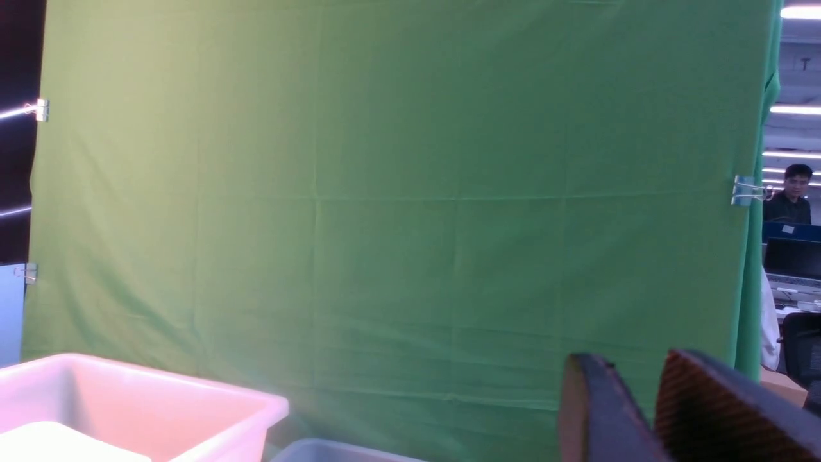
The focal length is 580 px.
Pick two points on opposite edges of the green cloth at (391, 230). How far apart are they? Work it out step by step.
Real size ≈ 100.8 cm
Edges: (32, 230), (760, 230)
Apparent size = 760 − 32 = 728 px
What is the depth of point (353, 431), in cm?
76.0
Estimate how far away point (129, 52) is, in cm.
83.7
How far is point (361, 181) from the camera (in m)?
0.730
